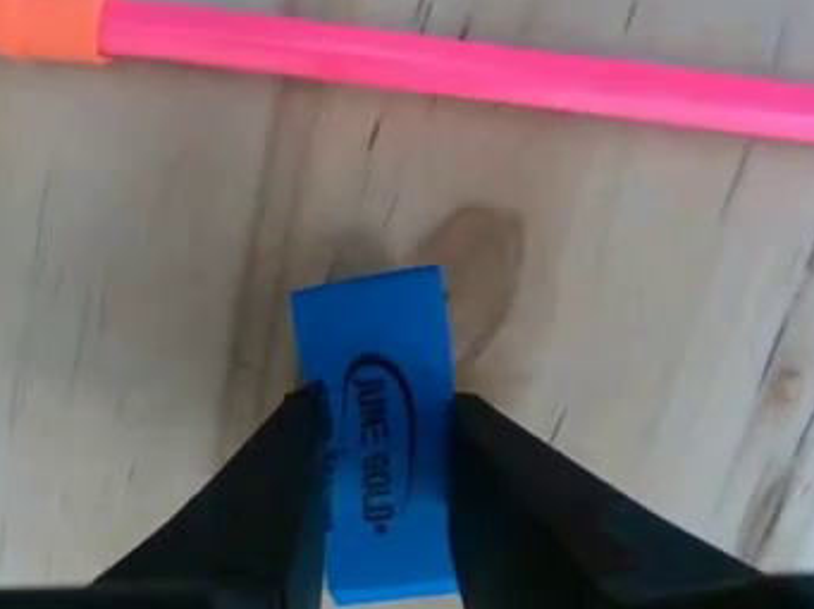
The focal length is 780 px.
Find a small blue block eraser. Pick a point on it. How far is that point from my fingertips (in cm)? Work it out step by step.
Where the fingertips would meet: at (394, 427), depth ≈ 10.9 cm
Small blue block eraser: at (373, 438), depth ≈ 9.7 cm
Forward = object depth - fingertip depth = 9.7 - 10.9 = -1.2 cm
Right of the fingertips ≈ -0.4 cm
Down from the fingertips ≈ -0.1 cm
Straight-line distance = sqrt(forward^2 + right^2 + down^2) = sqrt((-1.2)^2 + (-0.4)^2 + (-0.1)^2) = 1.3 cm
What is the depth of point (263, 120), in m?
0.104
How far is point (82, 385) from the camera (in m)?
0.111
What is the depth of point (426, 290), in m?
0.095
